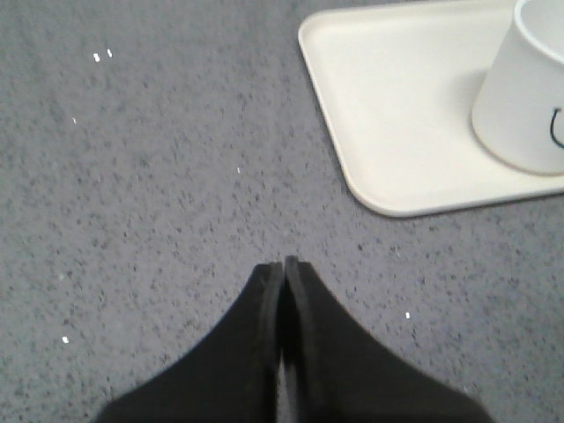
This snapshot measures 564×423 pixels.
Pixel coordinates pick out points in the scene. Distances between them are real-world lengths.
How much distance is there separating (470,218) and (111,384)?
234 mm

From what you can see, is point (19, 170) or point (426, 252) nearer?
point (426, 252)

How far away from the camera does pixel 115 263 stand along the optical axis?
0.261 meters

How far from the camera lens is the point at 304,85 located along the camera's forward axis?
1.192 feet

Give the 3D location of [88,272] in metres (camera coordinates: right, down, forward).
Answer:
(-0.114, 0.048, 0.256)

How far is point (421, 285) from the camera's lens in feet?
0.843

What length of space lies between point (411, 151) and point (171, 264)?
0.615 ft

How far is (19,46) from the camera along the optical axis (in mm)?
382

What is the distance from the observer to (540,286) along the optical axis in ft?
0.845

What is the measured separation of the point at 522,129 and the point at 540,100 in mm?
25

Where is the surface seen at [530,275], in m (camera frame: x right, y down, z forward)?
(0.149, 0.050, 0.262)

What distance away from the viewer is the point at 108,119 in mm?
334

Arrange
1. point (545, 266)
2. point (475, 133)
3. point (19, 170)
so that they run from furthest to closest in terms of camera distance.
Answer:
1. point (475, 133)
2. point (19, 170)
3. point (545, 266)

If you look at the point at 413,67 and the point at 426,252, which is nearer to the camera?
the point at 426,252

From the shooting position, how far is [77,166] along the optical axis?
30.5 cm

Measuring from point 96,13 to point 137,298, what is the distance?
0.298m

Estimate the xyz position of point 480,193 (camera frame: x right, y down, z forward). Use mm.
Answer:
(135, 1, 297)

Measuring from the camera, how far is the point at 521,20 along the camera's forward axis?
0.863 feet

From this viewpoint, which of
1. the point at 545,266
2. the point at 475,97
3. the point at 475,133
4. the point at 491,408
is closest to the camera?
the point at 491,408

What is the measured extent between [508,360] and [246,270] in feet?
0.495

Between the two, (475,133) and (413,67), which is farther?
(413,67)

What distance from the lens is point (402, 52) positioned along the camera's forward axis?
39.0cm

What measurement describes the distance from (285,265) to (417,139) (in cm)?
24.2
